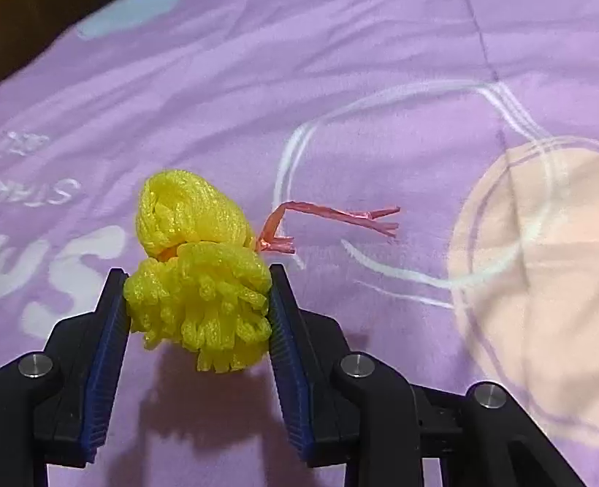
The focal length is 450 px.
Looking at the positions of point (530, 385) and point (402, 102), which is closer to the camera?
point (530, 385)

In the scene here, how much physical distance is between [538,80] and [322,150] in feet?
0.494

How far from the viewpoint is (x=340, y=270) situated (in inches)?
7.42

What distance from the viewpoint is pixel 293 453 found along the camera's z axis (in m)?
0.142

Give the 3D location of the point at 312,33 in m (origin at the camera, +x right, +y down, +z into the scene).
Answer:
(0.016, -0.172, 0.347)

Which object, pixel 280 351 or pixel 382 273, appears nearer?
pixel 280 351

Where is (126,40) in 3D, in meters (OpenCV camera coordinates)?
(-0.185, -0.220, 0.428)

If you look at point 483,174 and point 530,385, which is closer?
point 530,385

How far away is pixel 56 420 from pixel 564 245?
18.9cm

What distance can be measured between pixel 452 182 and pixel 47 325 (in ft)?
0.676

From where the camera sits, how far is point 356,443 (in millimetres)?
69

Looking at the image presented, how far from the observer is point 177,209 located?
123 millimetres

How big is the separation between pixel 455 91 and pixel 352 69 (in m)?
0.078

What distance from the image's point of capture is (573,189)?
0.188m

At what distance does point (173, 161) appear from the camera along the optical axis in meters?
0.254

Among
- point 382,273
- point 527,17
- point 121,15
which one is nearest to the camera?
point 382,273

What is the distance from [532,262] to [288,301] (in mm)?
120

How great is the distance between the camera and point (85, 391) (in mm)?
70

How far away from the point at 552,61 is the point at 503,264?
183mm

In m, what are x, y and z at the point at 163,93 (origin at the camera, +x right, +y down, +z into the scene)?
(-0.102, -0.115, 0.320)

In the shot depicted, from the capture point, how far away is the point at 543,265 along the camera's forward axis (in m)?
0.168

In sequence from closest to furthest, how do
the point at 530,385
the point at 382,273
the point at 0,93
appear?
the point at 530,385 < the point at 382,273 < the point at 0,93

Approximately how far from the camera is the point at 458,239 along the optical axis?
7.38 inches
